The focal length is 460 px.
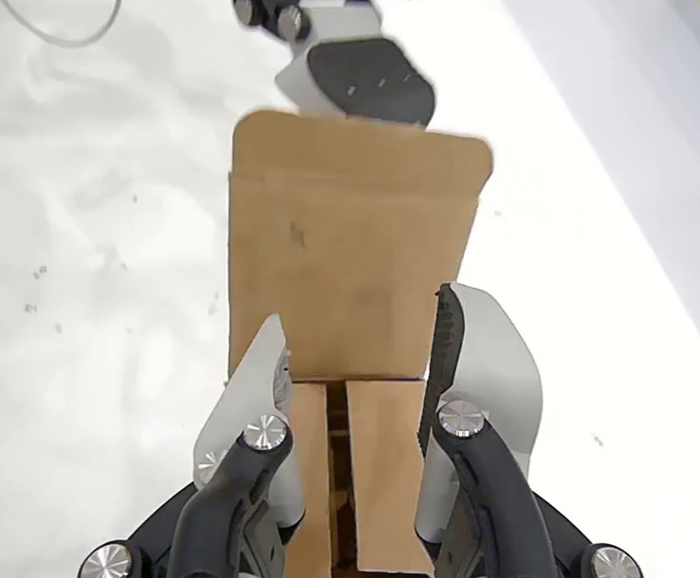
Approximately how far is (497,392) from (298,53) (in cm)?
12.3

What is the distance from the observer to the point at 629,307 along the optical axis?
0.35 m

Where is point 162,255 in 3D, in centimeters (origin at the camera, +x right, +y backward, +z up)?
(-11.2, -27.7, 1.7)

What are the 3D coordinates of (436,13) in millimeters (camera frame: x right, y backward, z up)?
(76, -432, 255)

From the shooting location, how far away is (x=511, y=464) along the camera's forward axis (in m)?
0.08

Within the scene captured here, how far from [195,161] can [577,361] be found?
0.29 m

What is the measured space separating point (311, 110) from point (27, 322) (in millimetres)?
197

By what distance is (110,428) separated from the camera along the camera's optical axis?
0.23 metres

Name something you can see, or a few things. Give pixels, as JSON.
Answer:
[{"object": "carton", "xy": [347, 271]}]

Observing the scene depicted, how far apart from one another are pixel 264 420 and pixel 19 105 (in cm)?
31.0

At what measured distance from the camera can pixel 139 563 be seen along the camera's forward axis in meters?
0.07

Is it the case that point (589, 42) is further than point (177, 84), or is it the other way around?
point (589, 42)

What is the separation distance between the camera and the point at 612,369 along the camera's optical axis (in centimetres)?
31.9

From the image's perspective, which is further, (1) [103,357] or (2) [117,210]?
(2) [117,210]

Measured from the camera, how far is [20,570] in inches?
7.97

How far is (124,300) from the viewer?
262 mm

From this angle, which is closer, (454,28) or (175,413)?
(175,413)

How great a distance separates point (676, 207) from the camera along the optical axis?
58.65 inches
